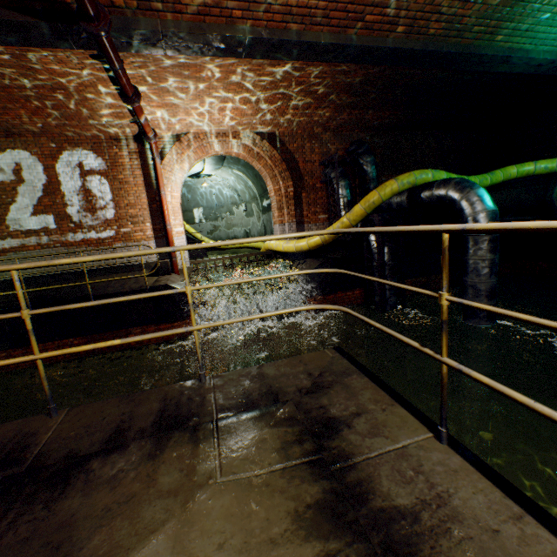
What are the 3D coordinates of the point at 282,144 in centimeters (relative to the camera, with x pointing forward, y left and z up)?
(948, -13, 458)

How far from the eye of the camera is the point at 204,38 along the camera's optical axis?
4215mm

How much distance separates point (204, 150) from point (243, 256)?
362 cm

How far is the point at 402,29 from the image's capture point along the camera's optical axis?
15.6 ft

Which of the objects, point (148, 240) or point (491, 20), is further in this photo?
point (148, 240)

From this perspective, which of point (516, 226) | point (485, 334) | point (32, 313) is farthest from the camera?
point (485, 334)

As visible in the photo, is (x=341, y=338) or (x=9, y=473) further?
(x=341, y=338)

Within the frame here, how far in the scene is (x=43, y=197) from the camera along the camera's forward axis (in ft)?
25.9

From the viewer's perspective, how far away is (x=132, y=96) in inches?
214

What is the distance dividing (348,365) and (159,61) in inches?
243

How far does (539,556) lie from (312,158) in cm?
1023

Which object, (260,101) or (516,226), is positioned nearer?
(516,226)

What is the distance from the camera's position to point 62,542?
1.19 meters

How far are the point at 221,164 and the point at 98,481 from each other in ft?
44.0

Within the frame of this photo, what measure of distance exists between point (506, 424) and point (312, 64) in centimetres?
1096

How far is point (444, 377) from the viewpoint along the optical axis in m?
1.63

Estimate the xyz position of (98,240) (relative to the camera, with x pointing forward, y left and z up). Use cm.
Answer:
(842, 543, 114)

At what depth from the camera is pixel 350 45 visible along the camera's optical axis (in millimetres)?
4754

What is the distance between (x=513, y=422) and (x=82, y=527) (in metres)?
11.1

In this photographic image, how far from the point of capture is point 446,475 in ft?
4.92

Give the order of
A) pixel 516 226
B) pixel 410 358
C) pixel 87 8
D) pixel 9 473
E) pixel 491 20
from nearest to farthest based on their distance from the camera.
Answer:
pixel 516 226
pixel 9 473
pixel 87 8
pixel 491 20
pixel 410 358

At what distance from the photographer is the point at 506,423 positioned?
8.34 meters

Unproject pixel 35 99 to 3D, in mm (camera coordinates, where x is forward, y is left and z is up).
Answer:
(6293, 5497, 4041)
